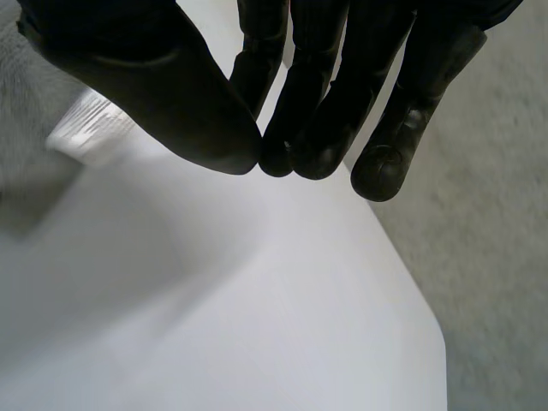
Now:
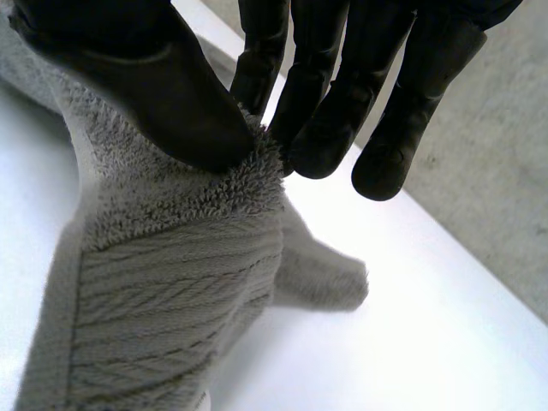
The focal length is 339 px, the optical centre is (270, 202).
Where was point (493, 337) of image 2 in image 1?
[373, 282]
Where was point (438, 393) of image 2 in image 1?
[316, 323]
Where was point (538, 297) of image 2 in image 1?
[414, 256]
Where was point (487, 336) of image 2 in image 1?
[368, 281]
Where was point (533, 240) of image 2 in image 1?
[425, 204]
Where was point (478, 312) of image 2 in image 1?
[365, 259]
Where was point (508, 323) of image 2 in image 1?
[387, 273]
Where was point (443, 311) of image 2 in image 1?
[336, 251]
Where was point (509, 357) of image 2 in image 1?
[381, 301]
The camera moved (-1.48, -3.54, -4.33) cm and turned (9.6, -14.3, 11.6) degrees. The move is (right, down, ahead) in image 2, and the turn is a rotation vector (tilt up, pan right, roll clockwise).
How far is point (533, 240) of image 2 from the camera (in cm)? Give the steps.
Match in image 1: (425, 204)
Lens distortion: small
Without the rotation = (425, 204) rotated by (-9.6, 14.3, -11.6) degrees = (547, 220)
Parallax in y = 220 - 240 = -20 px
Pixels from centre = 220 - 202 = 18 px
Depth = (focal length * move down - pixels from centre * move ahead) / parallax = (339 * (-3.54) - 18 * (-4.33)) / (-20) = (-1200.06 - (-77.94)) / (-20) = -1122.12 / (-20) = 56.1 cm
